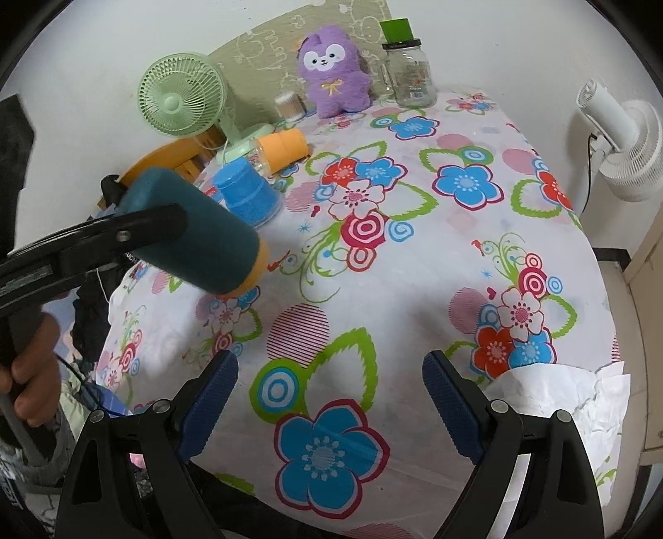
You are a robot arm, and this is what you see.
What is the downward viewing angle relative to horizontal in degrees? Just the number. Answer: 49
